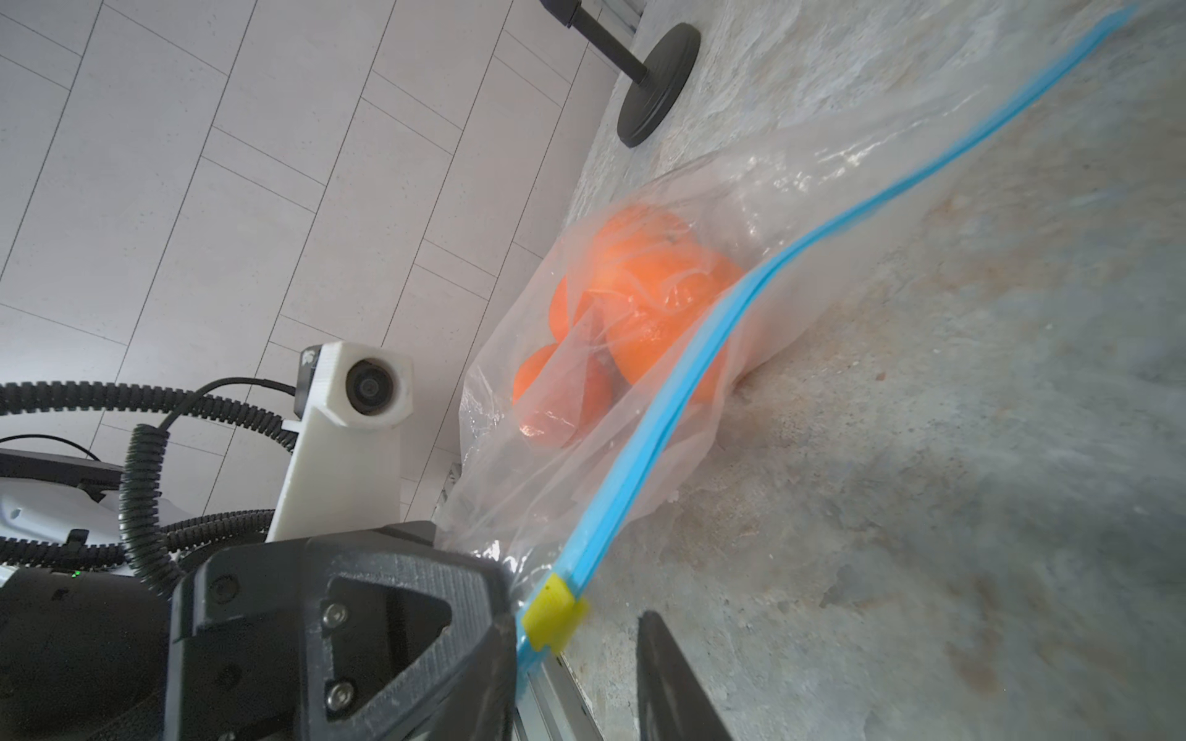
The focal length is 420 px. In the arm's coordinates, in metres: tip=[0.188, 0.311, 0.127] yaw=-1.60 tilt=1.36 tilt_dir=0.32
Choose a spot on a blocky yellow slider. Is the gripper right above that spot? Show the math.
Blocky yellow slider: at (553, 615)
Where the gripper would land: (578, 628)
Offset right in the picture ≈ 0.004 m
Offset up in the picture ≈ 0.000 m
Picture right, in the arm's axes = (cos(yaw), sin(yaw)) = (cos(-1.60), sin(-1.60)) = (-0.029, -1.000)
Picture up, in the arm's axes = (-sin(yaw), cos(yaw)) = (1.000, -0.029)
Move = offset right * picture right + offset up * picture up = 0.004 * (-0.029, -1.000) + 0.000 * (1.000, -0.029) = (0.000, -0.004) m
Target = tip + move = (0.188, 0.311) + (0.000, -0.004) = (0.188, 0.307) m
Length of the move = sqrt(0.000^2 + (-0.004)^2) = 0.004 m
Lined up (within 0.02 m)? 0.004 < 0.02, so yes
